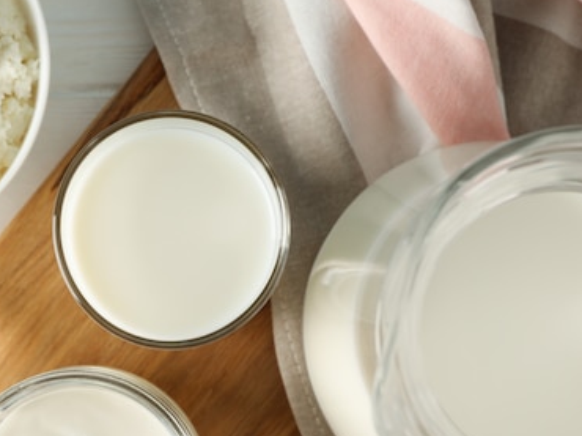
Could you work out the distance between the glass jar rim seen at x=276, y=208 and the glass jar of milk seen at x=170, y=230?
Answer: Roughly 1.5 in.
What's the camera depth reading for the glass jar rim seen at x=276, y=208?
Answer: Roughly 21.1 in.
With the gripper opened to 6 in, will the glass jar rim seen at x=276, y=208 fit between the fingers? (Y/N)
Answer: Y.
